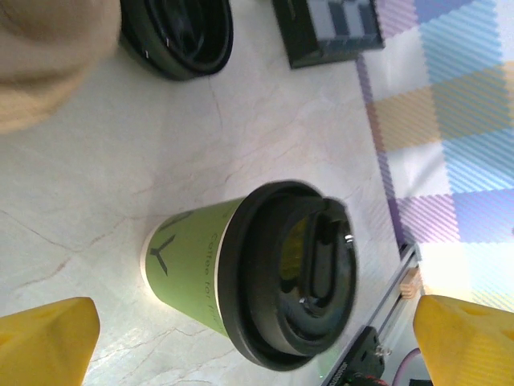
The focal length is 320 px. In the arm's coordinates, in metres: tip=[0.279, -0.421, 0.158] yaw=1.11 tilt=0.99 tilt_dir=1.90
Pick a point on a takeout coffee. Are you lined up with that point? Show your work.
Takeout coffee: pixel (249, 281)
Going straight down, the gripper lands at: (85, 283)
Error right in the picture ≈ 0.023 m
Error up in the picture ≈ 0.006 m
Picture right, in the arm's axes = (cos(yaw), sin(yaw)) = (cos(1.11), sin(1.11)) = (0.445, 0.896)
Picture up, in the arm's axes = (-sin(yaw), cos(yaw)) = (-0.896, 0.445)
Move = error right * picture right + error up * picture up = 0.023 * (0.445, 0.896) + 0.006 * (-0.896, 0.445) = (0.005, 0.023) m
New position = tip + move = (0.279, -0.421) + (0.005, 0.023) = (0.284, -0.398) m
Distance to move = sqrt(0.005^2 + 0.023^2) = 0.024 m
Lined up (within 0.02 m)? 0.024 >= 0.02, so no
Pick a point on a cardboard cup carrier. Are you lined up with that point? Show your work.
Cardboard cup carrier: pixel (48, 65)
Going straight down, the gripper lands at: (85, 283)
Error right in the picture ≈ -0.052 m
Error up in the picture ≈ 0.073 m
Picture right, in the arm's axes = (cos(yaw), sin(yaw)) = (cos(1.11), sin(1.11)) = (0.445, 0.896)
Picture up, in the arm's axes = (-sin(yaw), cos(yaw)) = (-0.896, 0.445)
Move = error right * picture right + error up * picture up = -0.052 * (0.445, 0.896) + 0.073 * (-0.896, 0.445) = (-0.089, -0.014) m
New position = tip + move = (0.279, -0.421) + (-0.089, -0.014) = (0.190, -0.435) m
Distance to move = sqrt((-0.089)^2 + (-0.014)^2) = 0.090 m
Lined up (within 0.02 m)? 0.090 >= 0.02, so no
